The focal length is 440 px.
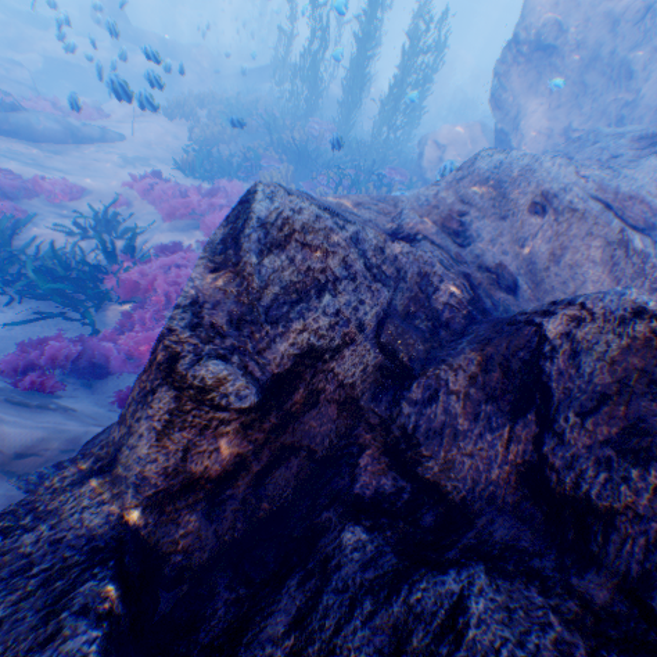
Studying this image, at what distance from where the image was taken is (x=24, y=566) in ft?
7.60

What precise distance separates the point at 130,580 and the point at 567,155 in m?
9.49

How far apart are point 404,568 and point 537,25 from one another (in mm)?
15822

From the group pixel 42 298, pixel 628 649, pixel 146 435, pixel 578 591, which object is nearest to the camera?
pixel 628 649

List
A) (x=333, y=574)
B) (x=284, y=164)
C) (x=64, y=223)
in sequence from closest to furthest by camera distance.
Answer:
(x=333, y=574) < (x=64, y=223) < (x=284, y=164)

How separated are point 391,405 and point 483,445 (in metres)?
0.67

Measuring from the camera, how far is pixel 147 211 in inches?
451

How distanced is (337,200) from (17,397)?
405 centimetres

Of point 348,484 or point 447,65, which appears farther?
point 447,65

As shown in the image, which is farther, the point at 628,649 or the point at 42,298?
the point at 42,298

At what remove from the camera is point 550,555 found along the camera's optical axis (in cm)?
233

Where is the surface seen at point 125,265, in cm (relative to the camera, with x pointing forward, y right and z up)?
(834, -381, 119)

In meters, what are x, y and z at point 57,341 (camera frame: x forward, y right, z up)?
(5.84, -3.56, -0.17)

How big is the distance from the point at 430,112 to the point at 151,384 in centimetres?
3458

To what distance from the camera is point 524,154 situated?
5.69 metres

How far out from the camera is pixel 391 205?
5.21 m

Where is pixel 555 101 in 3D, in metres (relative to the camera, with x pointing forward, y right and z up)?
(13.45, 6.92, 6.92)

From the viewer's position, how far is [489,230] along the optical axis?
510 centimetres

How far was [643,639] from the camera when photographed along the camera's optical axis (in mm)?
1848

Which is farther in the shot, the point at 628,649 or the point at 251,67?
the point at 251,67

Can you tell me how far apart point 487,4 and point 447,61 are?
51655mm

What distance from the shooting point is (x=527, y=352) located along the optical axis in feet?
9.54

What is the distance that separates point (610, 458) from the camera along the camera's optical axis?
93.3 inches
